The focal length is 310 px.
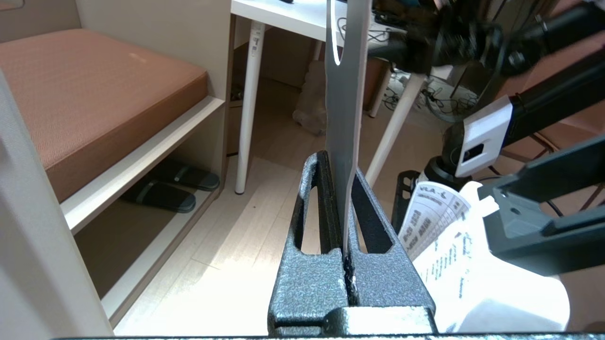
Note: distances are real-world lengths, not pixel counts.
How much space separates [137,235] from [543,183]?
1.016 metres

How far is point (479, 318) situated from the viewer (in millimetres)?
245

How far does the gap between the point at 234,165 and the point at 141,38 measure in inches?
24.07

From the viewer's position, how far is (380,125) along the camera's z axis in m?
1.977

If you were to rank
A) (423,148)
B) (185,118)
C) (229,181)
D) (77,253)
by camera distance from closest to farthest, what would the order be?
(77,253), (185,118), (229,181), (423,148)

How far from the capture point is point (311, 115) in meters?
1.700

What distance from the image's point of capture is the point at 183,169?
1137mm

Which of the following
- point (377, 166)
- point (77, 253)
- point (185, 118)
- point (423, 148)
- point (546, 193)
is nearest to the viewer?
point (546, 193)

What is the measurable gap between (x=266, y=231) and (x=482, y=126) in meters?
0.822

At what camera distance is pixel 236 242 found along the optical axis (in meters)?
1.092

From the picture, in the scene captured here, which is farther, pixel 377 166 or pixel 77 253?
pixel 377 166

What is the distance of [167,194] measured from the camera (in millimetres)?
1047

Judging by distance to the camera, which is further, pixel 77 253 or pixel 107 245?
pixel 107 245

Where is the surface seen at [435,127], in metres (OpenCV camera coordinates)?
(0.927, -0.344, 2.165)

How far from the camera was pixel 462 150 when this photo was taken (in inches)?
22.42

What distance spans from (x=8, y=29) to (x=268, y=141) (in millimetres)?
997

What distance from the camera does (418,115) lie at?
221.7 centimetres

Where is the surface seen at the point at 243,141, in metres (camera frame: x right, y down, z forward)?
(-0.219, -0.122, 1.091)

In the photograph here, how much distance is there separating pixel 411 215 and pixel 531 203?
137 mm

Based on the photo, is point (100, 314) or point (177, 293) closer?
point (100, 314)

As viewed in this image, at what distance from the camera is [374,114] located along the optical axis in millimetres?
2019

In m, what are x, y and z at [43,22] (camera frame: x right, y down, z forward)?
(-0.722, -0.425, 0.834)

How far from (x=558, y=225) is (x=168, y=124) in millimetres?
818
